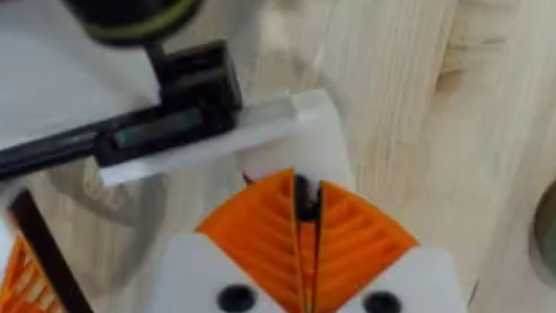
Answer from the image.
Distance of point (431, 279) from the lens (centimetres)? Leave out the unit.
14.7
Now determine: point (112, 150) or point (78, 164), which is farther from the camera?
point (78, 164)
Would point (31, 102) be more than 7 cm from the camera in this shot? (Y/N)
Y
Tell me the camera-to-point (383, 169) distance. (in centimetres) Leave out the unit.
40.8
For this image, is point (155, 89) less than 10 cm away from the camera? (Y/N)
N
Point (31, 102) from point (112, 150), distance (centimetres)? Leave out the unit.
4.3
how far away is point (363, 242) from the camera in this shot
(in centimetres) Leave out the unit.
16.7
